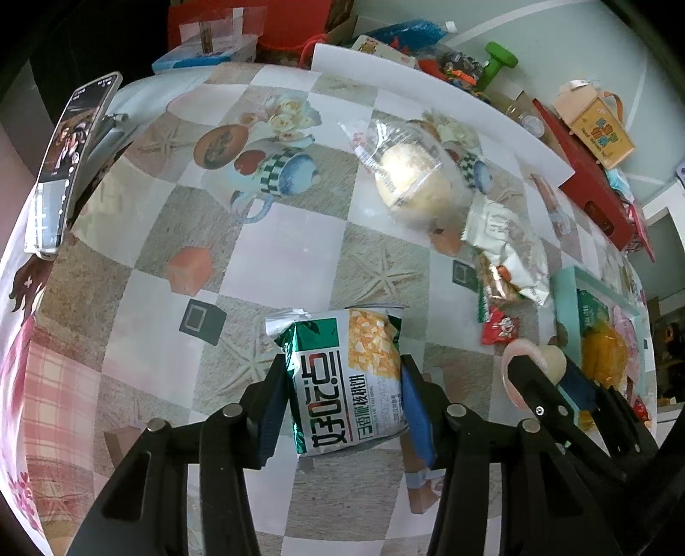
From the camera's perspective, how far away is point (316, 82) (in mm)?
195

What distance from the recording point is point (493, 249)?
13.9 cm

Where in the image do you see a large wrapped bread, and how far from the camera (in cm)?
(412, 180), 14.1 cm

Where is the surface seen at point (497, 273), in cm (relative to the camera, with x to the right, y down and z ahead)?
(10.5, -1.4, 15.5)

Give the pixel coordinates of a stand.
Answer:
(108, 132)

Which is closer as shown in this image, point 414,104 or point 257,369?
point 257,369

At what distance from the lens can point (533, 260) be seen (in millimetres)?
144

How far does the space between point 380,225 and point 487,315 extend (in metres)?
0.10

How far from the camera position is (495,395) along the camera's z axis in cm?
15.3

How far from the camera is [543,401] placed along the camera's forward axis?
3.88 inches

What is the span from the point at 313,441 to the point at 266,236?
114 mm

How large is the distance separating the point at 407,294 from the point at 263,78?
247mm

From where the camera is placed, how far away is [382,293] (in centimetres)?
15.6

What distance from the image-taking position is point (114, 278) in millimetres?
115

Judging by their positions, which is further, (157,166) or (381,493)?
(157,166)

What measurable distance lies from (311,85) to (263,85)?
0.154ft

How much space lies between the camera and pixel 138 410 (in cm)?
10.3

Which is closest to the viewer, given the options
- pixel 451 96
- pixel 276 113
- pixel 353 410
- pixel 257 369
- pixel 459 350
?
pixel 353 410

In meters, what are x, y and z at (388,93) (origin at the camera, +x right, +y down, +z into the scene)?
(0.050, -0.211, 0.213)
